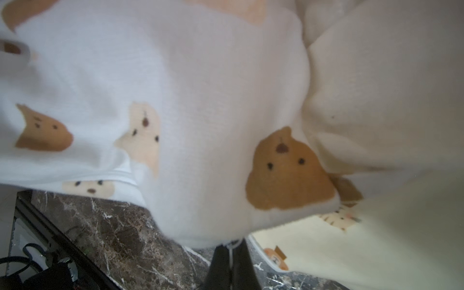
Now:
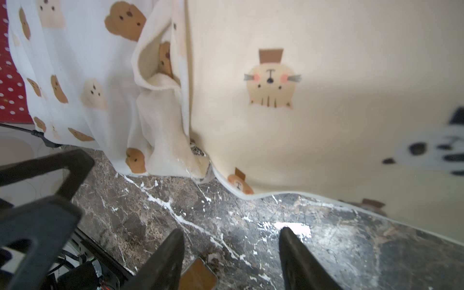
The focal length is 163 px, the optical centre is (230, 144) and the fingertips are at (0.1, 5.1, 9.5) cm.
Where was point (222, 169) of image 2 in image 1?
[261, 241]
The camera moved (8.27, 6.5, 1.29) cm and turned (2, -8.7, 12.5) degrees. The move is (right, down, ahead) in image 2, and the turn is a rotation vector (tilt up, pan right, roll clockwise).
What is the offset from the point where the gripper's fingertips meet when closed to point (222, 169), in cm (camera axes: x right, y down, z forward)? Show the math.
In image 1: (261, 241)
Lens distortion: small
Without the rotation = (261, 241) rotated by (-2, 8.7, -12.5) degrees = (311, 242)
Shift in x = 311 - 222 = 89 px
Pixels from centre = 311 - 230 = 81 px
Depth = (focal length * move right - pixels from centre * move ahead) / shift = (163 * 8.27 - 81 * 1.29) / 89 = (1348.01 - 104.49) / 89 = 1243.52 / 89 = 14.0 cm
Right of the camera = (x - centre x) * depth / focal length = (222 - 230) * 14.0 / 163 = -0.7 cm
Down from the camera = (y - centre y) * depth / focal length = (169 - 144) * 14.0 / 163 = 2.1 cm
Offset = (right, down, depth) - fingertips = (-0.7, 2.1, 14.0) - (0.1, 5.1, 9.5) = (-0.8, -3.0, 4.5) cm
Would the fingertips close on that exact spot? no
